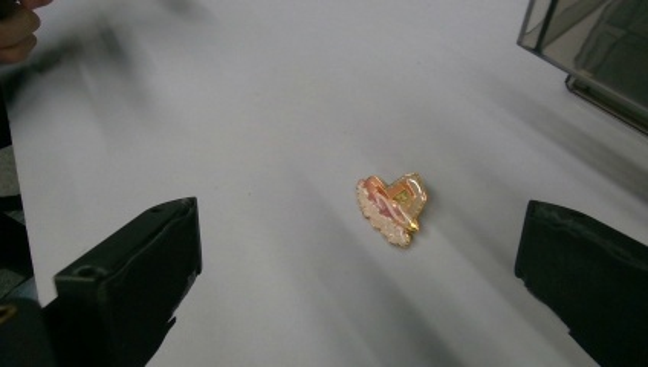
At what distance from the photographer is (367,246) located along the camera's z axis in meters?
0.156

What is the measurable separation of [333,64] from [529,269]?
6.77 inches

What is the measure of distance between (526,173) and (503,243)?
0.036 meters

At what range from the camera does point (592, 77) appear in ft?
0.290

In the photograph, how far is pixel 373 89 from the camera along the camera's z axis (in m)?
0.198

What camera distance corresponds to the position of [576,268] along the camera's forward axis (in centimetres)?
7.0

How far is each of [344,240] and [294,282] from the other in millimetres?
31

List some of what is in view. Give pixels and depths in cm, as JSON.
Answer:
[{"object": "trinket", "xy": [392, 208], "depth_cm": 15.4}, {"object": "box", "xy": [596, 46], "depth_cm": 8.3}]

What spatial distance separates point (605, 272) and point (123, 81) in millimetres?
315

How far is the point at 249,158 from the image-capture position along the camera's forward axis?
199 millimetres

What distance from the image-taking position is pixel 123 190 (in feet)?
0.701

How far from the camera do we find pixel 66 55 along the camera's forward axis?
311mm

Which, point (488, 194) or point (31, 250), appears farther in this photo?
point (31, 250)

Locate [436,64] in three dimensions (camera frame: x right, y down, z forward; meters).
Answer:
(0.066, -0.069, 0.194)

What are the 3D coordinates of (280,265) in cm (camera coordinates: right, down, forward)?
(-2.1, 4.0, 16.3)

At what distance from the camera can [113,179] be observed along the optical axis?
0.723 ft

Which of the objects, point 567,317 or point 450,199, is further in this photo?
point 450,199
